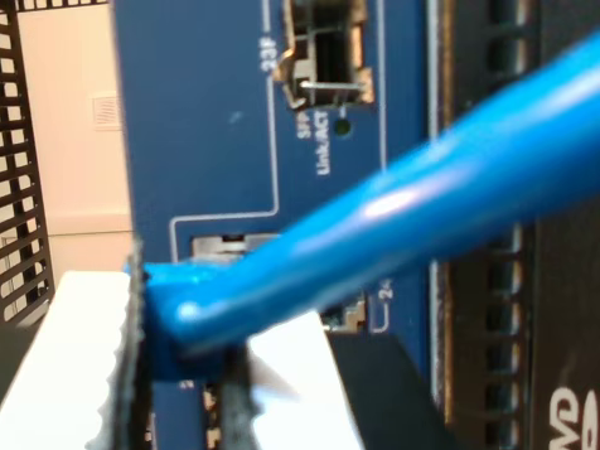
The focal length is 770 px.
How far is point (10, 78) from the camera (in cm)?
48.8
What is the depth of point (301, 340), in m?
0.091
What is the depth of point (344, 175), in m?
0.112
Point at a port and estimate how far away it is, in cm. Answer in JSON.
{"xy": [320, 72], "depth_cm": 10.8}
